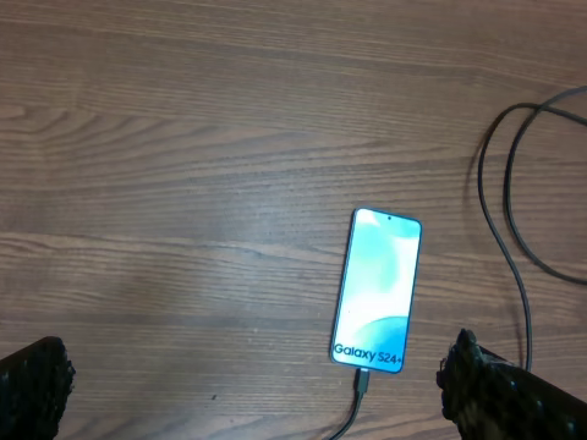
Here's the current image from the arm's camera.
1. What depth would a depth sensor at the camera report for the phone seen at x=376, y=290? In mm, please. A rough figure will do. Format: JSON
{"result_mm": 409}
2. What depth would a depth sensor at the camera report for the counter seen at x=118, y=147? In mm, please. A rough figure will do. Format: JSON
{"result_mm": 379}
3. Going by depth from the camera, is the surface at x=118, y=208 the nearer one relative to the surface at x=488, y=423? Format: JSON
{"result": false}
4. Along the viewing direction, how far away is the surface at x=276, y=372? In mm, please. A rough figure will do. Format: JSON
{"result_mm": 382}
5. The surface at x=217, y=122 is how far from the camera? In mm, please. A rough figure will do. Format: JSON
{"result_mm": 405}
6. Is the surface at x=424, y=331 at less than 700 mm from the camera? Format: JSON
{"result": true}
